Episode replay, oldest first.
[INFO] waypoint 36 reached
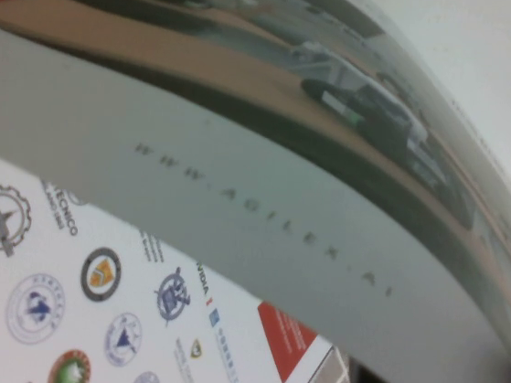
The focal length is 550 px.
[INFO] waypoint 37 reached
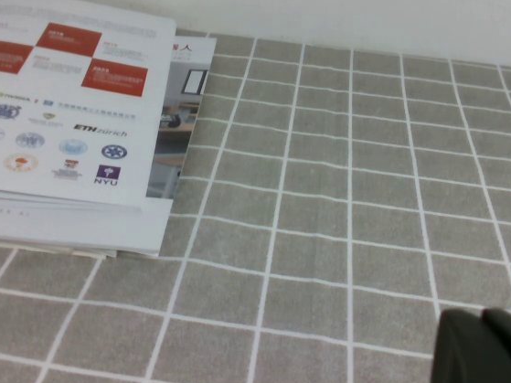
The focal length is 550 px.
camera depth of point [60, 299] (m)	0.308
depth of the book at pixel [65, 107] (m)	0.422
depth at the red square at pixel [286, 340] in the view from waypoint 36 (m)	0.287
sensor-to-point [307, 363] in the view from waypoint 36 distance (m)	0.301
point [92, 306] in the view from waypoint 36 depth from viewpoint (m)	0.189
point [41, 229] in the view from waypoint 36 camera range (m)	0.175
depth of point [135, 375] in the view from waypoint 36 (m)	0.204
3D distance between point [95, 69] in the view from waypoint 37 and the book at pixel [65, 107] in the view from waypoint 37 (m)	0.063
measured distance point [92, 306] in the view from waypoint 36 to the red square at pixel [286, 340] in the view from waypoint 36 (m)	0.127
